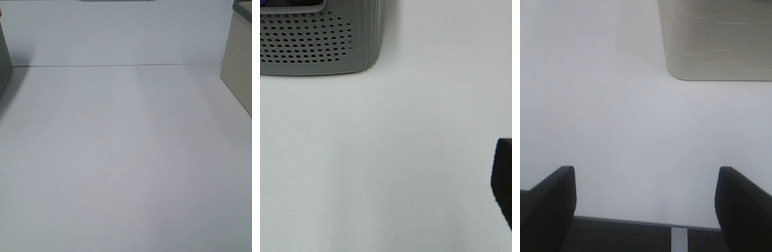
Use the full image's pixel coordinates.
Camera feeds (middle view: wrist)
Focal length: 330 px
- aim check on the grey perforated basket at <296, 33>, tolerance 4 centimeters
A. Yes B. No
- B
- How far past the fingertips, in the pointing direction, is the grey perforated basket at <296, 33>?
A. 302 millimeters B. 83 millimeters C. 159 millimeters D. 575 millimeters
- A
